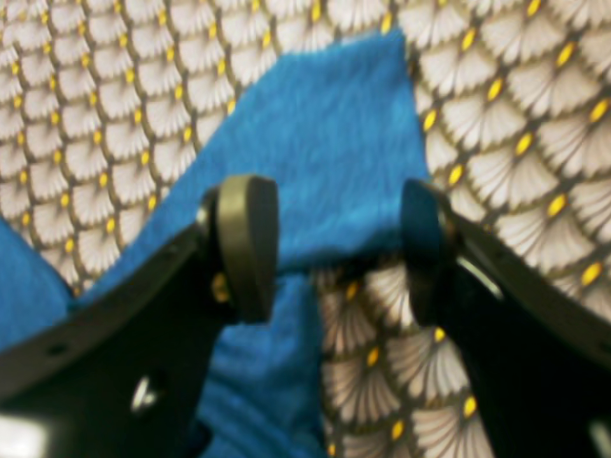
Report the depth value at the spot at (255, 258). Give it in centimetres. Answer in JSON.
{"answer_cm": 8.7}

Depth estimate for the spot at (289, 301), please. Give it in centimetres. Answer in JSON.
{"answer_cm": 14.8}

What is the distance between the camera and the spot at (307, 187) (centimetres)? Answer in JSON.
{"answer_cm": 16.0}

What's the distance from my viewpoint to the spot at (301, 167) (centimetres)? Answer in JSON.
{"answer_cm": 16.3}

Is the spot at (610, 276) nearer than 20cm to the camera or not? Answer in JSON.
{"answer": true}

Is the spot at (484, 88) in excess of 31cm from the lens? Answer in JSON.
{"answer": false}

